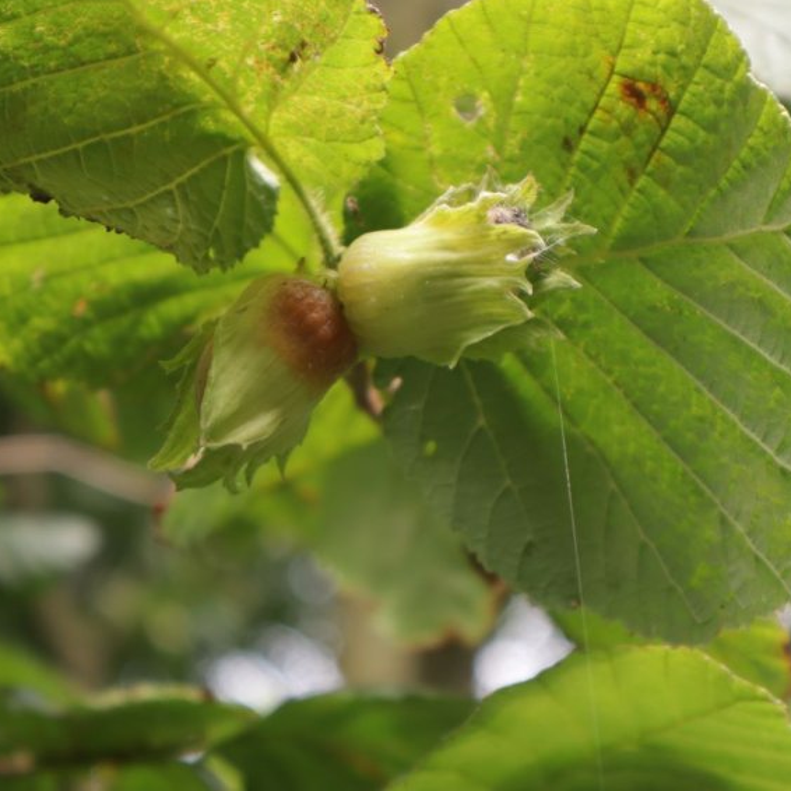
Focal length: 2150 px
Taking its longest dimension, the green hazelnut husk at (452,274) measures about 3.0cm.
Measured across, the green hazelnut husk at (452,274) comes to 1.7cm.
